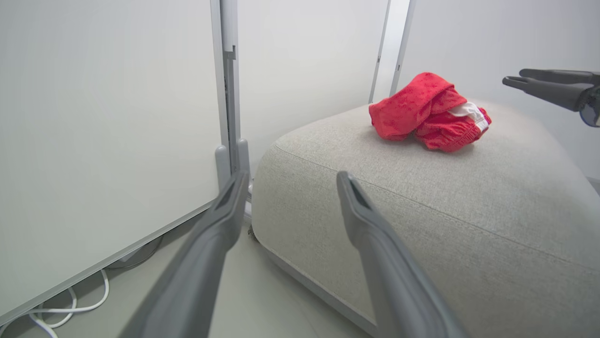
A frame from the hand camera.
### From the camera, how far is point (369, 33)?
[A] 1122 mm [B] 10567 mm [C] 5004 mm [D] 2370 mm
A

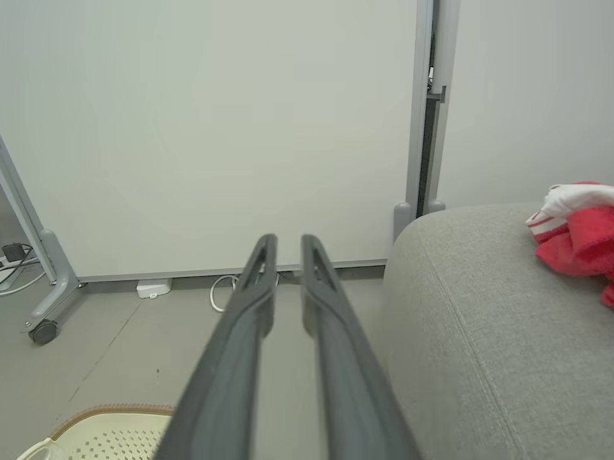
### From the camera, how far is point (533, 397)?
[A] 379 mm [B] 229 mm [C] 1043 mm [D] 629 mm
B

